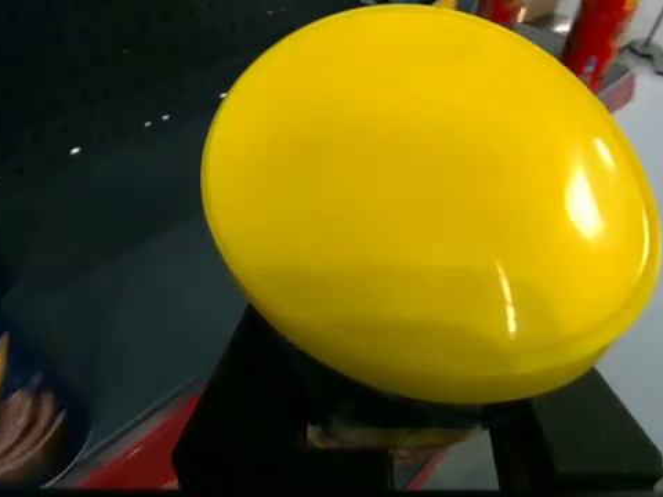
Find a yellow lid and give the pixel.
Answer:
(431,193)

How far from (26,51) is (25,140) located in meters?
0.076

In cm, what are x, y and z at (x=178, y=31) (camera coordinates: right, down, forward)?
(-15.5, -22.1, 46.9)

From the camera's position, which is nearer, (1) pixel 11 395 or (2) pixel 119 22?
(1) pixel 11 395

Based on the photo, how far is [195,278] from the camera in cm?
34.6

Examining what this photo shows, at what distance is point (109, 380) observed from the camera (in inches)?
11.19

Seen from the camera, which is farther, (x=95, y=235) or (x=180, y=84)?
(x=180, y=84)

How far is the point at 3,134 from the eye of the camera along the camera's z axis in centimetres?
40.7

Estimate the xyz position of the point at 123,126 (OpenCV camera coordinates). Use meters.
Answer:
(-0.213, -0.125, 0.474)

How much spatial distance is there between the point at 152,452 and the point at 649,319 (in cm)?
171.4

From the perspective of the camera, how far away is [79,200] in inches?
16.51

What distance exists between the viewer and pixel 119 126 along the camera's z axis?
0.472 meters

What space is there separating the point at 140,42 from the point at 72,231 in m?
0.197

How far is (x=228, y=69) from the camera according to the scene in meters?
0.528

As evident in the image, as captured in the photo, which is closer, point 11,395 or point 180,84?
point 11,395

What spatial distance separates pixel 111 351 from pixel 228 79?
0.352 meters

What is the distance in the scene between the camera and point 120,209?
16.13 inches

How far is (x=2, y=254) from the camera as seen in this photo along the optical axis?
36.6 cm
